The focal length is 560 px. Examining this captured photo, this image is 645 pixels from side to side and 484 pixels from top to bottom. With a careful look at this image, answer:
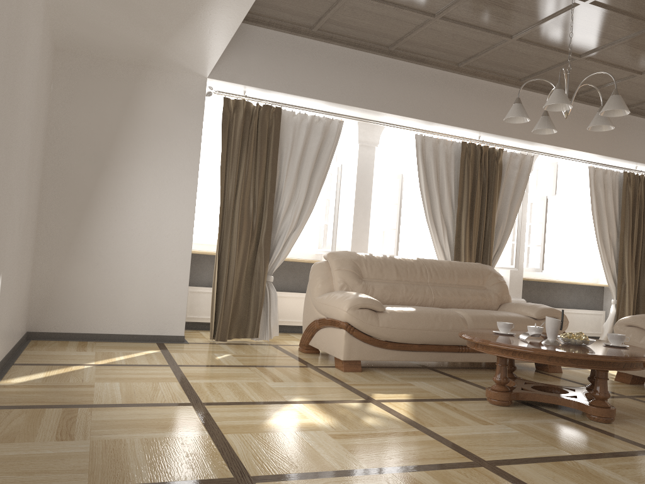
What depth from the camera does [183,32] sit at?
3911 mm

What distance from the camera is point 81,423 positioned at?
2.39 meters

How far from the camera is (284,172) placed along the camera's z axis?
17.4 feet

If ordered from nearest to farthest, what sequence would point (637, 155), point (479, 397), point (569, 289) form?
1. point (479, 397)
2. point (637, 155)
3. point (569, 289)

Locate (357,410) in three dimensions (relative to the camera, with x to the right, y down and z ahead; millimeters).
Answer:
(186, 894, 2965)

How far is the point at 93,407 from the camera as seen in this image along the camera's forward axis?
2635 millimetres

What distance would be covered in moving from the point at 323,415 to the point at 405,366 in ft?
5.89

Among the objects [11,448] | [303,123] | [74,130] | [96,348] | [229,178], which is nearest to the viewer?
[11,448]

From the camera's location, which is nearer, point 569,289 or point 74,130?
point 74,130

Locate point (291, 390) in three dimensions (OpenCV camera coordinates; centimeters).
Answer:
(-18, 88, 331)

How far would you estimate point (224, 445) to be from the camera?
7.35ft

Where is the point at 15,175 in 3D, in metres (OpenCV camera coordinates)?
(-1.70, -0.37, 3.09)

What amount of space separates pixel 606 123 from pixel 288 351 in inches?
117

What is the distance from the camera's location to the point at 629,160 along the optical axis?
6.73m

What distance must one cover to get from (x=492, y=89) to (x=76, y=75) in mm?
4092

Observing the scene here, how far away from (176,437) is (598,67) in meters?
5.23

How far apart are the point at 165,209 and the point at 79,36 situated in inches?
57.3

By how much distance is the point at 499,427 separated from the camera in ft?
9.35

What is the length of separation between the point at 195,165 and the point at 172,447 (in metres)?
3.06

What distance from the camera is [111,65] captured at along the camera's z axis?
15.0 ft

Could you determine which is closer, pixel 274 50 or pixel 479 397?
pixel 479 397

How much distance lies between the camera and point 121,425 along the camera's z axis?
239 cm
